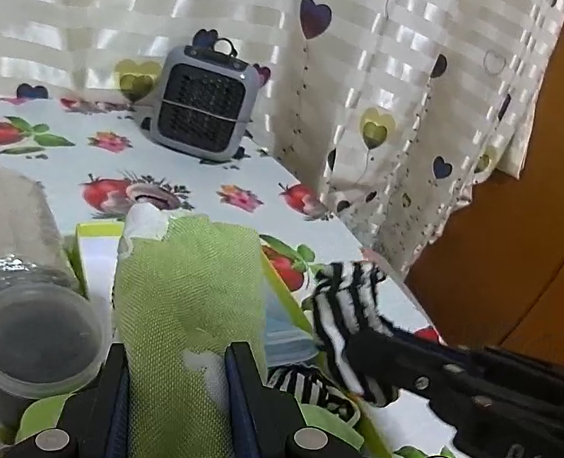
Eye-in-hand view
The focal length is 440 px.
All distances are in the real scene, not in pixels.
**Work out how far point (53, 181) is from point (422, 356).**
About 37.1 cm apart.

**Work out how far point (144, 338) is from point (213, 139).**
About 44.4 cm apart.

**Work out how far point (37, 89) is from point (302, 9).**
About 41.5 cm apart.

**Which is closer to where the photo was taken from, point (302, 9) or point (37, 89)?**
Point (37, 89).

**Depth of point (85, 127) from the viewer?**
Somewhere near 51.1 cm.

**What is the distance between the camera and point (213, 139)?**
It's about 52.5 cm away.

